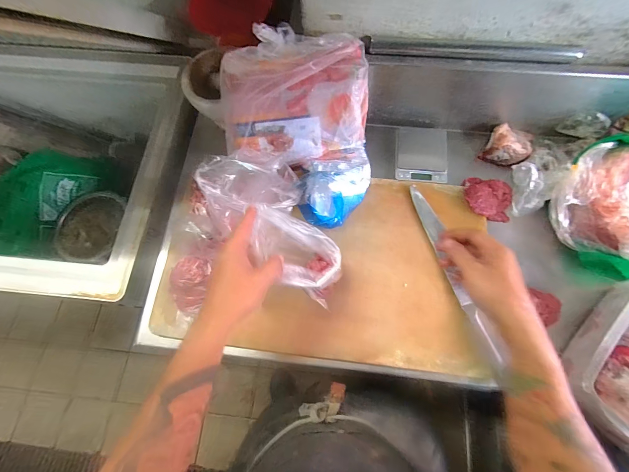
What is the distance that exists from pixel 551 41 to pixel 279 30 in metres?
0.467

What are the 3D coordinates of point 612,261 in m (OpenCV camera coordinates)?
(0.538, 0.045, 0.523)

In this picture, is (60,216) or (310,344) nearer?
(310,344)

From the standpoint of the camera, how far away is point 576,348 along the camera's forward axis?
0.467 metres

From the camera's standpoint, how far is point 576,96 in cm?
59.2

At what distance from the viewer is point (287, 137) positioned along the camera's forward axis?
57.2cm

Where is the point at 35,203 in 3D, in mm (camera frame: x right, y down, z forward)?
(-676, -79, 701)

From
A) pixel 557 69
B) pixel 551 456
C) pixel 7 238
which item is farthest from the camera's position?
pixel 7 238

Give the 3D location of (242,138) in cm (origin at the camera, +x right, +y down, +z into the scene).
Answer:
(-14.2, -19.2, 57.0)

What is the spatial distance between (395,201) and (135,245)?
0.560 m

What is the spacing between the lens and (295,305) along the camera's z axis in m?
0.514

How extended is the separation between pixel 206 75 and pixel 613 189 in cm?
80.4

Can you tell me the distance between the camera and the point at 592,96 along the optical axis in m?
0.582

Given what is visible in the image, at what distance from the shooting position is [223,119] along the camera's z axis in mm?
568

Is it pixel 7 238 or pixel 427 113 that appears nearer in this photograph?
pixel 427 113

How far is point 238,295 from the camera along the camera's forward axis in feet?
1.087

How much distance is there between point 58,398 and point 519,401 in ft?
6.708

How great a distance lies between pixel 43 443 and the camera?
4.654ft

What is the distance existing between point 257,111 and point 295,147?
98 millimetres

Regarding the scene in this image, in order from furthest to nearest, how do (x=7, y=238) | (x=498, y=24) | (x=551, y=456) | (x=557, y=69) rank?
1. (x=7, y=238)
2. (x=557, y=69)
3. (x=498, y=24)
4. (x=551, y=456)

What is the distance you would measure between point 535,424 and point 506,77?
0.571 m

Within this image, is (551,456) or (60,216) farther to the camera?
(60,216)

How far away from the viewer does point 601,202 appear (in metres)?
0.497
